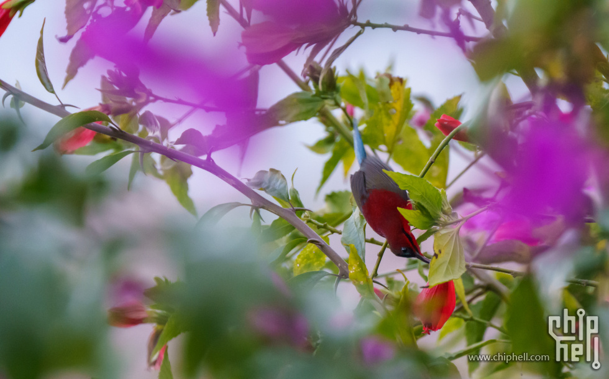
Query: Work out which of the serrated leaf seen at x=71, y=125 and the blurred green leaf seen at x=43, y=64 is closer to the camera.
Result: serrated leaf
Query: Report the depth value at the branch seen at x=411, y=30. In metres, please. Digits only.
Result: 0.323
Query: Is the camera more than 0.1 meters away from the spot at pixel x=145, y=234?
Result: yes
